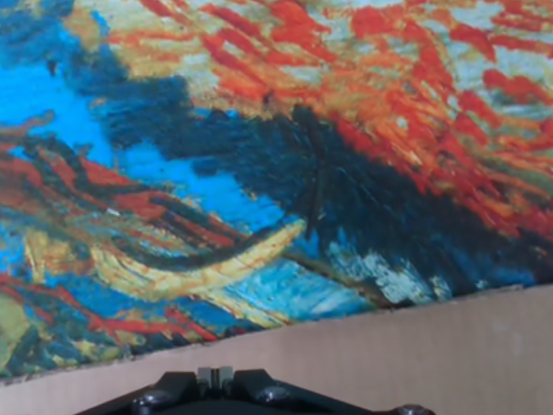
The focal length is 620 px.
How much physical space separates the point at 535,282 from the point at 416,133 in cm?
9.2

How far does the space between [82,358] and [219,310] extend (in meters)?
0.07

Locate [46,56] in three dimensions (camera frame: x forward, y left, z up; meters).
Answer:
(0.294, 0.111, 0.073)

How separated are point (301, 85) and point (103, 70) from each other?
3.78 inches

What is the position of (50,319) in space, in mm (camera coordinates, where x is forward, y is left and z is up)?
(301, 111, -55)

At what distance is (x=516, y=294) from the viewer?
31.2 cm

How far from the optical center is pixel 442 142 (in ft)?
1.01

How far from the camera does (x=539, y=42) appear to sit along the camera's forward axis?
30.9 cm

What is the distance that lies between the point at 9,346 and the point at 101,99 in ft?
0.43

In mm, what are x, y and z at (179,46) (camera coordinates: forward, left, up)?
(298, 47, 77)

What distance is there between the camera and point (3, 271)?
0.980ft

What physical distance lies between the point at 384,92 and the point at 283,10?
0.204 feet

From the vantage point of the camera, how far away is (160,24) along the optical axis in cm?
29.7

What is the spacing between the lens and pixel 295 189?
306 millimetres

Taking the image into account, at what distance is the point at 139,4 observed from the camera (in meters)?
0.30

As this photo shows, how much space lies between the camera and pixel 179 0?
29.7 centimetres

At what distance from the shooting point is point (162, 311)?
30.5cm

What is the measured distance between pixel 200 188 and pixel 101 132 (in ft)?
0.18
